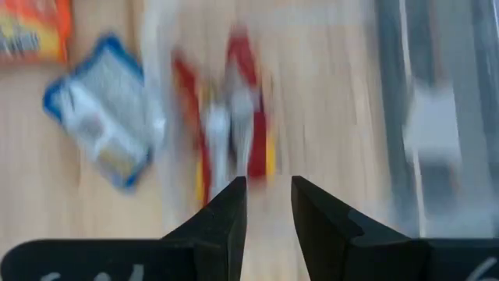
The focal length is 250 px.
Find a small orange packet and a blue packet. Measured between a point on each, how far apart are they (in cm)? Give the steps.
Small orange packet: pixel (35, 19), depth ≈ 27.8 cm
Blue packet: pixel (96, 101), depth ≈ 29.1 cm
Gap across the image ≈ 10.7 cm
Depth gap = 29.1 - 27.8 = 1.3 cm
Total distance = √(gap across the image² + depth gap²) = √(10.7² + 1.3²) = 10.8 cm
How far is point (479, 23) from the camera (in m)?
0.338
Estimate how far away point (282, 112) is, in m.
0.322
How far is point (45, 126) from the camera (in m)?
0.308
